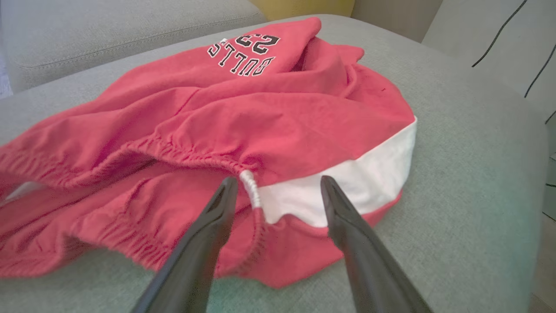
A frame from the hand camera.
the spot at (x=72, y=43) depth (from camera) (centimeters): 34.2
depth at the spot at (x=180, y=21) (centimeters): 43.0
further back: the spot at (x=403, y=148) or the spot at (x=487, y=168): spot at (x=487, y=168)
